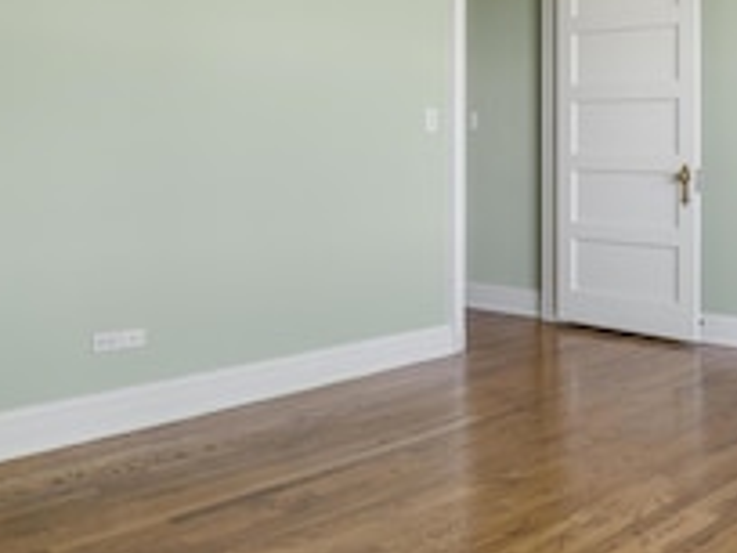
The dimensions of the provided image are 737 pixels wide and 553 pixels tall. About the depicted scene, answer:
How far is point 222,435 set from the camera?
400 centimetres

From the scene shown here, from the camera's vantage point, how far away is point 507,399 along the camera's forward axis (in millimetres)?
4421

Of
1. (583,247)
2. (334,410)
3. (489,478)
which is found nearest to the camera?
(489,478)

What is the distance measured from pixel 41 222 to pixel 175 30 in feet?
3.11

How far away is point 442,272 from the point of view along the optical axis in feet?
17.3

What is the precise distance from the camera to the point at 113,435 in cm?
400

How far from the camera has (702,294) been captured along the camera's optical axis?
5384 mm

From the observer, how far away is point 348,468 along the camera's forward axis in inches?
141

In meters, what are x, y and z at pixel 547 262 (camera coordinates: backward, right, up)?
(-6.15, 1.14, 0.11)

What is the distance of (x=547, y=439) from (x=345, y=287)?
1402 mm

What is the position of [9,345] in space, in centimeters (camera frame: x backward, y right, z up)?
(-373, -128, -23)

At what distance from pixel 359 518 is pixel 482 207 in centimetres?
374

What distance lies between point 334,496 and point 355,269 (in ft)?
5.68

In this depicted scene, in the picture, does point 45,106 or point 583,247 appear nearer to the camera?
point 45,106

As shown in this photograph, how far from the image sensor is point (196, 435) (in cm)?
400

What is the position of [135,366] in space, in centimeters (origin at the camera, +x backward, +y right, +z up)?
(-409, -91, -34)

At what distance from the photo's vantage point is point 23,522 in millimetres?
3174

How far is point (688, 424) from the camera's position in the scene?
3.96 meters

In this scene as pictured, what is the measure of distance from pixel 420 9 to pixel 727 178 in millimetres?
1906

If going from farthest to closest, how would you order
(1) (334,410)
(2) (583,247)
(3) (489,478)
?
(2) (583,247), (1) (334,410), (3) (489,478)

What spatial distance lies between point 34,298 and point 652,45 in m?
3.52

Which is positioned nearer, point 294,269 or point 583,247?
point 294,269

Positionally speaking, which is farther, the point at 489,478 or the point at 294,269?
the point at 294,269
